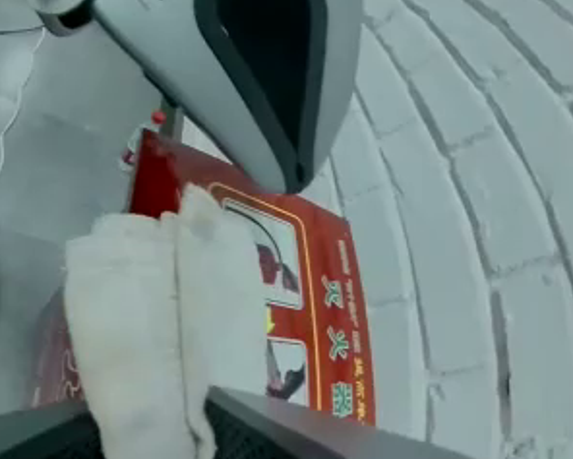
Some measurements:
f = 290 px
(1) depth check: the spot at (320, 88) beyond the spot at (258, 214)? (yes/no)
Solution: No.
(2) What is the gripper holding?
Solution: It appears to be holding a white cloth.
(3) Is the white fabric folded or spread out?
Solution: Folded
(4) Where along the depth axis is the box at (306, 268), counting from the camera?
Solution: Somewhere near 8.0 in.
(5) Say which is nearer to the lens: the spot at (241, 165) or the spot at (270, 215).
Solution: The spot at (241, 165) is in front.
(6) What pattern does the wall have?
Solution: Brick pattern
